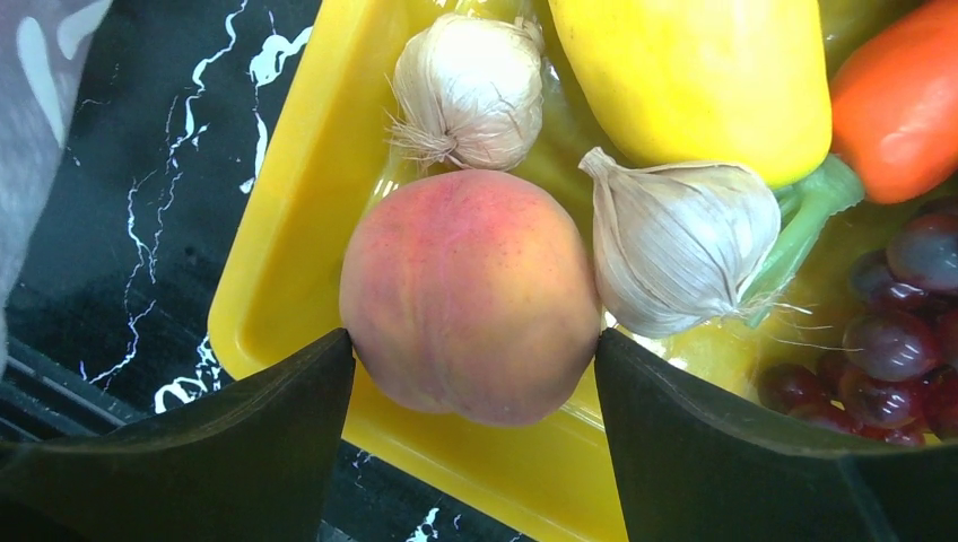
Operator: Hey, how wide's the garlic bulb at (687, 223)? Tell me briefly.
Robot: Approximately 3.9 cm.
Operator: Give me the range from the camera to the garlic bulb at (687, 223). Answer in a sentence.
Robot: That's 10.7 cm.
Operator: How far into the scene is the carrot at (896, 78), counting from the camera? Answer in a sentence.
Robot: Its depth is about 12.7 cm.
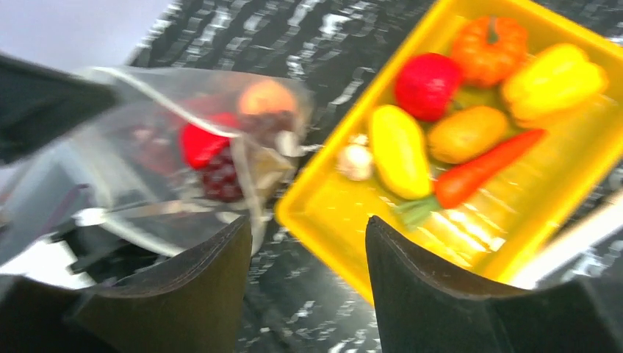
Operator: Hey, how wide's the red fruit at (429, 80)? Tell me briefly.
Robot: Approximately 6.6 cm.
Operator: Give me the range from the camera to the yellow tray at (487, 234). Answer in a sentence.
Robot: That's 38.7 cm.
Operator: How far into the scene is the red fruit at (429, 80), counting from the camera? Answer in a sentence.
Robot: Its depth is about 35.5 cm.
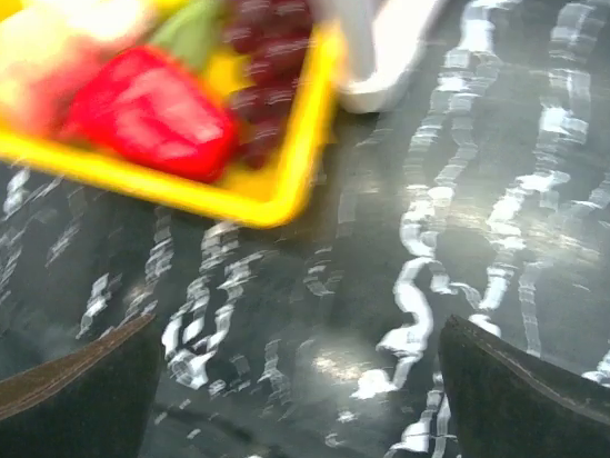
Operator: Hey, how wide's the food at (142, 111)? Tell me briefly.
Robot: Approximately 6.3 cm.
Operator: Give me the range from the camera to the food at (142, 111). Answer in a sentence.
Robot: That's 27.7 cm.
